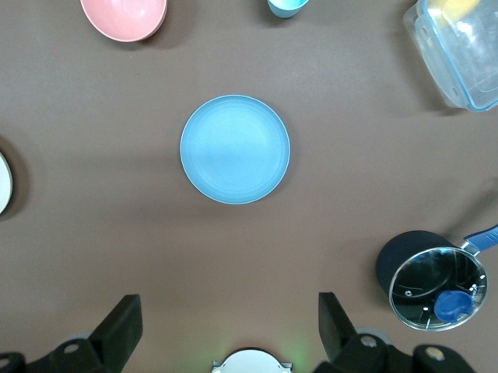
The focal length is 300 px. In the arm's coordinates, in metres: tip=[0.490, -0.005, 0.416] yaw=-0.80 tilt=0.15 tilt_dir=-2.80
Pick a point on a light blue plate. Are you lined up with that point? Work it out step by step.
Light blue plate: at (235, 150)
Spot straight below the gripper: (256, 164)
Error right in the picture ~ -0.040 m
Error up in the picture ~ 0.026 m
Picture right, in the arm's axes = (cos(yaw), sin(yaw)) = (cos(-0.80), sin(-0.80)) = (0.697, -0.717)
Picture up, in the arm's axes = (-sin(yaw), cos(yaw)) = (0.717, 0.697)
Move = error right * picture right + error up * picture up = -0.040 * (0.697, -0.717) + 0.026 * (0.717, 0.697) = (-0.009, 0.047) m
Target = tip + move = (0.490, -0.005) + (-0.009, 0.047) = (0.481, 0.042) m
Length of the move = sqrt((-0.009)**2 + 0.047**2) = 0.048 m
Lined up (within 0.02 m)? 0.048 >= 0.02, so no
